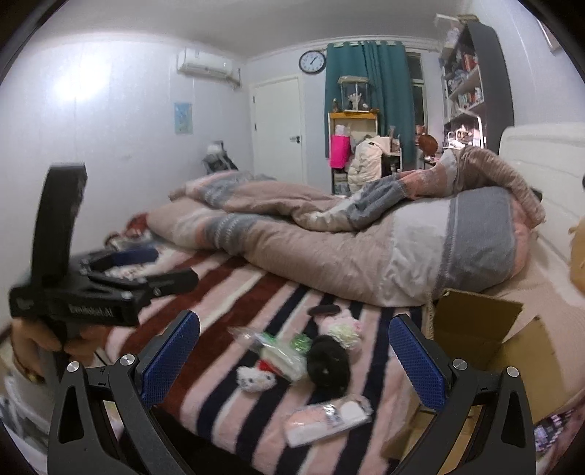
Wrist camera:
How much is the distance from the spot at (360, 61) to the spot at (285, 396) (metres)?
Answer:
3.34 m
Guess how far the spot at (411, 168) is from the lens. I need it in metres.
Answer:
2.46 m
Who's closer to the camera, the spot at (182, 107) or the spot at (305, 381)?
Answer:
the spot at (305, 381)
